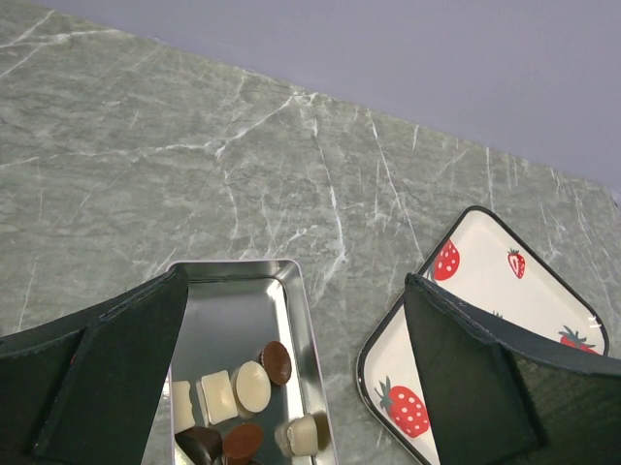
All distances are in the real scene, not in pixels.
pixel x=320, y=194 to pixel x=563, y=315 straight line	38.1 cm.
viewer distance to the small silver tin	33.9 cm.
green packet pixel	No green packet visible.
